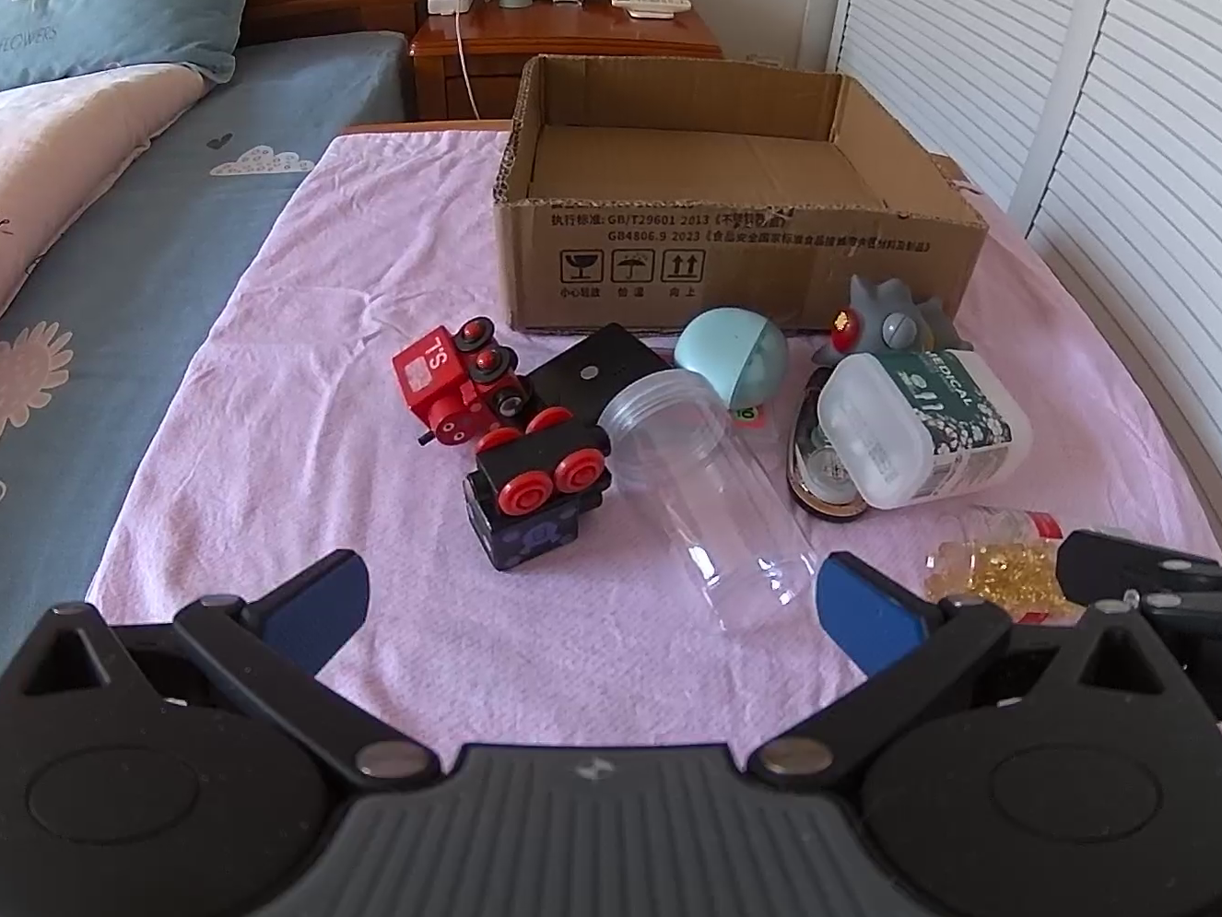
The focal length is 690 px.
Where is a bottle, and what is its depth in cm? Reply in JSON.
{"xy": [681, 459], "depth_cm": 25.3}
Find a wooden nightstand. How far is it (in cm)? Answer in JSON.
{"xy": [501, 39], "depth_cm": 91.2}
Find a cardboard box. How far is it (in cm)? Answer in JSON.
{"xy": [804, 184], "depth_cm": 45.4}
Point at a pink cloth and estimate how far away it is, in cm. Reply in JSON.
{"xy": [287, 455], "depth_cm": 28.9}
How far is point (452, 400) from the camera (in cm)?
27.9
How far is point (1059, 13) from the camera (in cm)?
57.5
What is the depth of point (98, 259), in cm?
53.6
